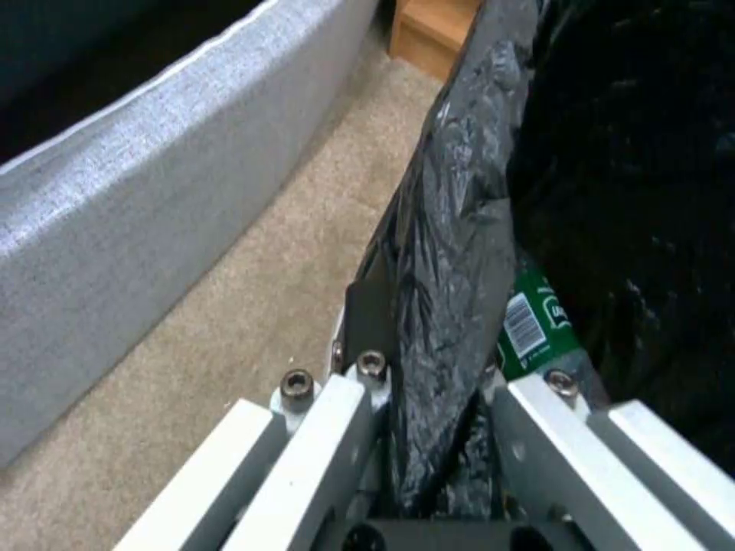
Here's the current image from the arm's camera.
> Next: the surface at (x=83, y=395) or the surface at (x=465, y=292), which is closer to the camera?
The surface at (x=465, y=292)
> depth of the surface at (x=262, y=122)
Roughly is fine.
39 centimeters
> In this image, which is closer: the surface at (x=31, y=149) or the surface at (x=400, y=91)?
The surface at (x=31, y=149)
